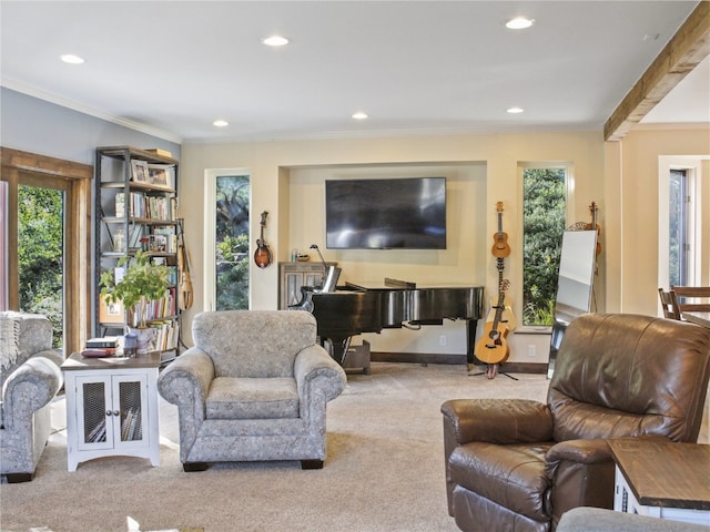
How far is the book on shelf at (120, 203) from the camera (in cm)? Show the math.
Edge pixels: (119, 192), (119, 218)
True span ≈ 23.9 cm
Apparent span = 218 - 192 = 26 px
Focal length ≈ 640 px
Distance from the camera = focal length · true span / apparent span = 640 · 23.9 / 26 = 588.3 cm
